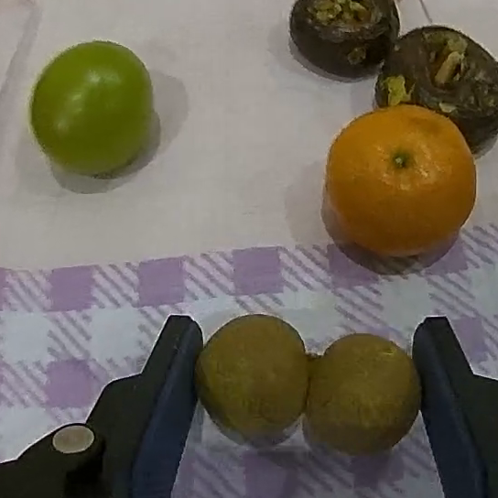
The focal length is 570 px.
Question: If I add a logo on one half, which half keeps it off the dark round fruit at (345, 20), right or left?
[A] left
[B] right
Answer: A

Question: Suppose the dark round fruit at (345, 20) gets bumped leftward in the photo. Does that move it toward the centre?
[A] no
[B] yes
Answer: B

